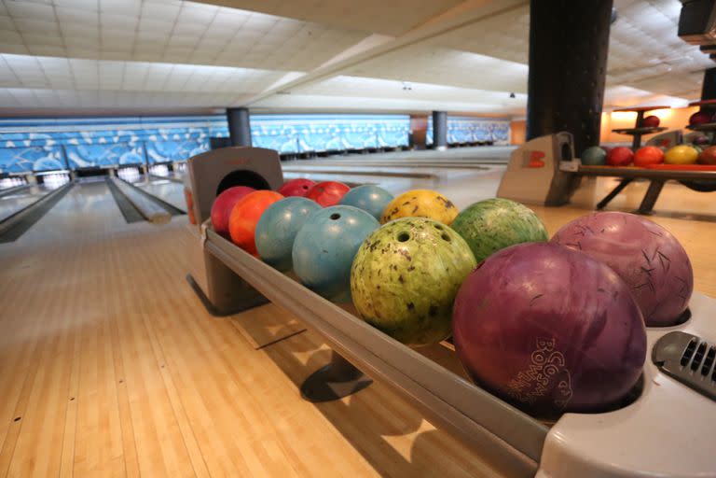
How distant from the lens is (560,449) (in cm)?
46

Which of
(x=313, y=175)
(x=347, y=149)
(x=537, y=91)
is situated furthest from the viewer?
(x=347, y=149)

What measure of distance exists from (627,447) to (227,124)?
16694 millimetres

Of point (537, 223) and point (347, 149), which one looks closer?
point (537, 223)

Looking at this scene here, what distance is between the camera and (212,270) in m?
1.87

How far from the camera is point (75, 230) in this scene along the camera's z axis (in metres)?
4.28

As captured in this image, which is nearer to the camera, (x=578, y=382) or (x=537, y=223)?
(x=578, y=382)

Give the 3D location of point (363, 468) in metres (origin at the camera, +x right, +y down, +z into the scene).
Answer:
(0.01, 0.57, 0.94)

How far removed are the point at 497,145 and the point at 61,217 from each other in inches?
941

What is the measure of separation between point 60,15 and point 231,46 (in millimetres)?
2416

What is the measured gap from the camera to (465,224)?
43.3 inches

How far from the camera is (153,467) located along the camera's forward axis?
99cm

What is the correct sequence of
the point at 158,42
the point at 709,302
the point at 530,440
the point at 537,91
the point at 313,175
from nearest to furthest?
the point at 530,440 → the point at 709,302 → the point at 537,91 → the point at 158,42 → the point at 313,175

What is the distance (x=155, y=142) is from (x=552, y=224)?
48.2 feet

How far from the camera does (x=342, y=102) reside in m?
14.2

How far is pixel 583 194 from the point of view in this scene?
448 cm

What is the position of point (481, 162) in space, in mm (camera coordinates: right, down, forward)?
(3118, -1918, 9508)

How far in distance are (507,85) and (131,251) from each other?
1263 centimetres

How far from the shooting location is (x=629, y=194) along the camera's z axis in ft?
14.0

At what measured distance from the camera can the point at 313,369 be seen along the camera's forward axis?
137 cm

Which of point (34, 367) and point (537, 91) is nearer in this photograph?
point (34, 367)

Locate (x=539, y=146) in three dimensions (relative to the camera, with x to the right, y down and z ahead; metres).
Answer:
(1.87, -0.96, 3.89)

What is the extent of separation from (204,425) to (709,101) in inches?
200
